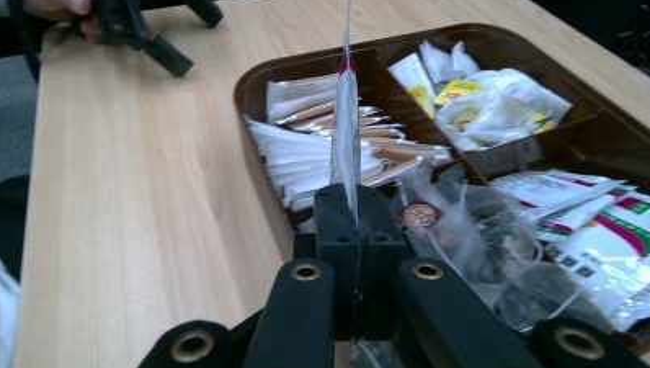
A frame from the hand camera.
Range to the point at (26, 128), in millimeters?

The estimated depth of the point at (26, 128) from the camera is 1170 millimeters.

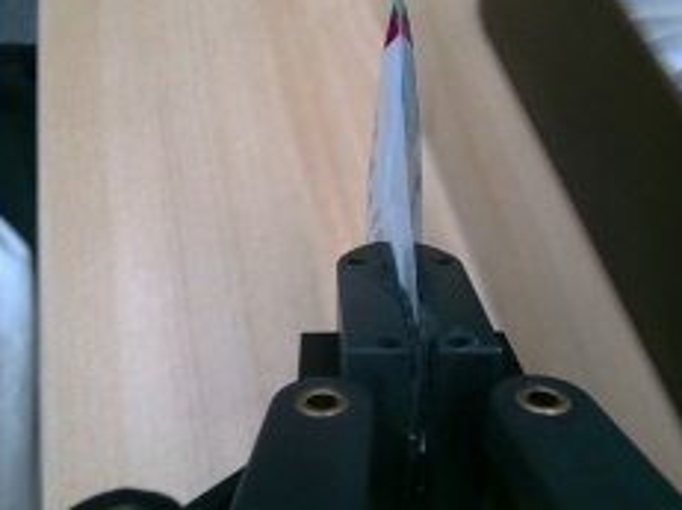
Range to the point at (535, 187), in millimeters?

The estimated depth of the point at (535, 187) from the camera is 197 millimeters.

